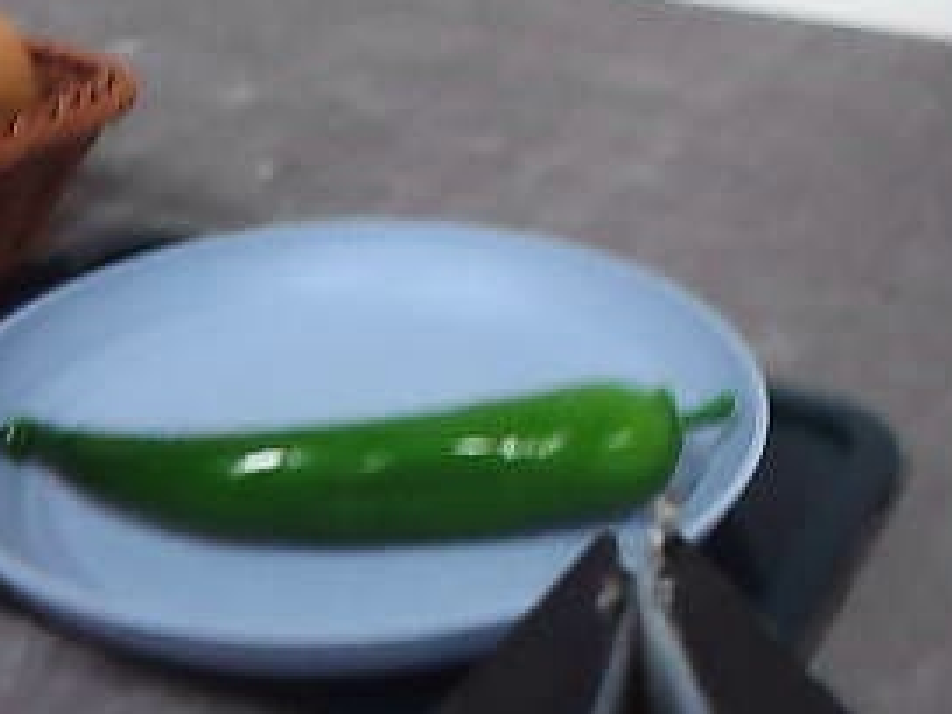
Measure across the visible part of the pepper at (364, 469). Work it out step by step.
Real span ≈ 13.9 cm
Endpoints: (81, 487), (678, 451)
Apparent span = √((678 − 81)² + (487 − 451)²) = 598 px
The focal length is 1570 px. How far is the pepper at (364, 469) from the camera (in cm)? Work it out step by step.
Depth = focal length × real span ÷ apparent span = 1570 × 13.9 ÷ 598 = 36.5 cm
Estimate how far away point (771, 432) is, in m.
0.43
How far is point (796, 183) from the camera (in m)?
0.59
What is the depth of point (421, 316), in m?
0.47
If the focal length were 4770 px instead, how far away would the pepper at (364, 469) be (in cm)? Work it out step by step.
Depth = focal length × real span ÷ apparent span = 4770 × 13.9 ÷ 598 = 110.9 cm
